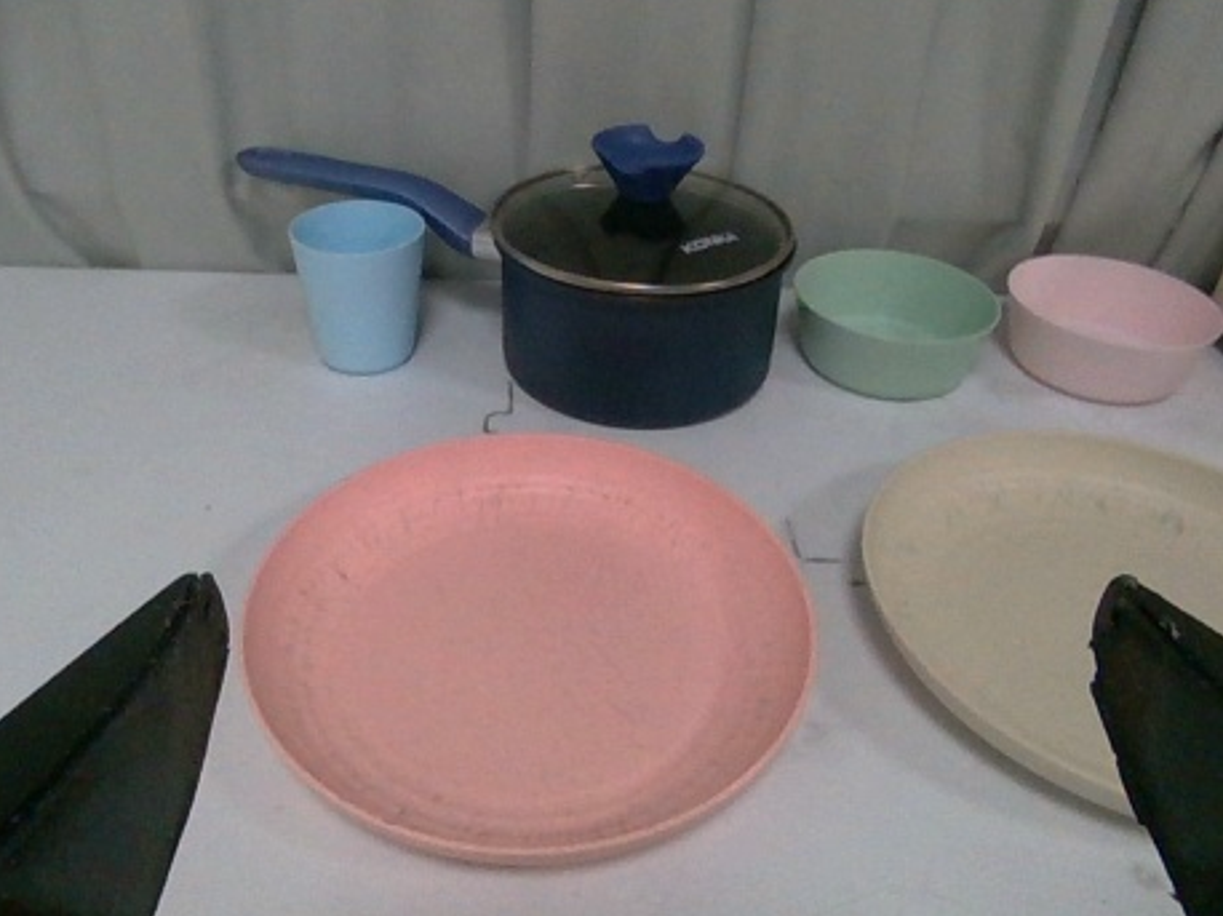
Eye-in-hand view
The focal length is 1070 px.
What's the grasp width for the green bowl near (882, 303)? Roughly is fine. around 4 inches
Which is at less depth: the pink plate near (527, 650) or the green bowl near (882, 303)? the pink plate
